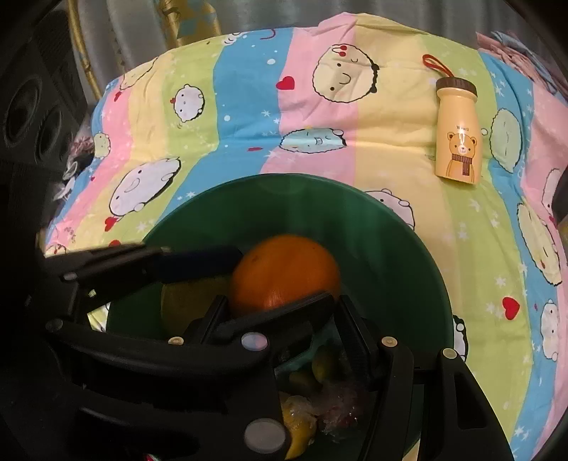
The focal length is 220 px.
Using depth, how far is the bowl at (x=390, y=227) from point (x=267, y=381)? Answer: ~10.8 cm
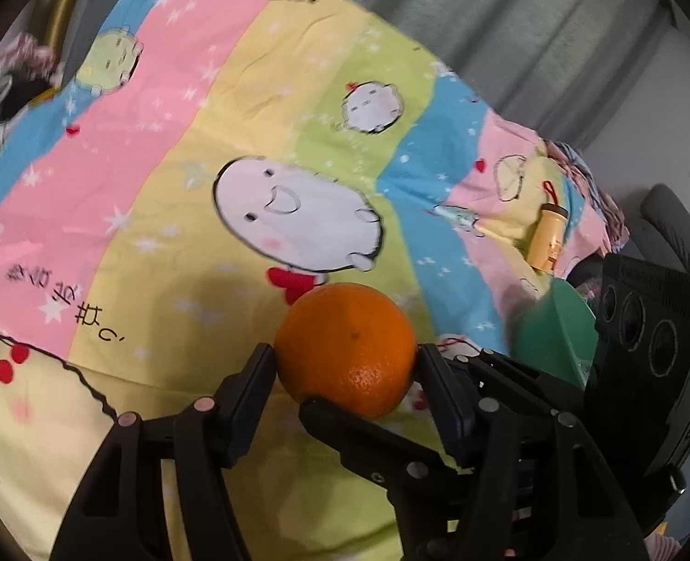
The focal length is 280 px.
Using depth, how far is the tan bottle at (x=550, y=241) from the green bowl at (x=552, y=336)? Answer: ~34.4 cm
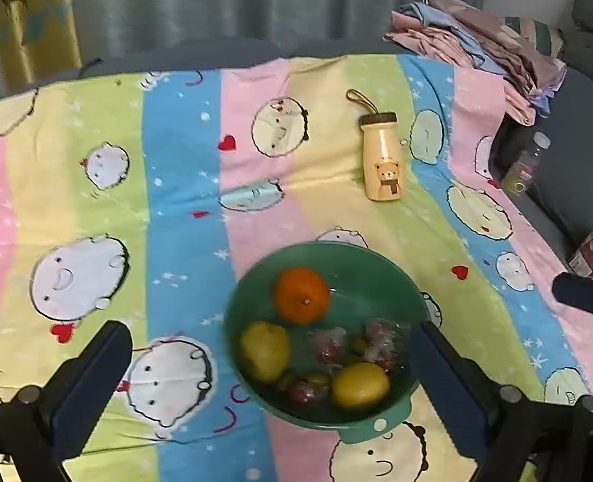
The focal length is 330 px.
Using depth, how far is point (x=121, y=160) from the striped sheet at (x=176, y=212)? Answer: ~12.3 cm
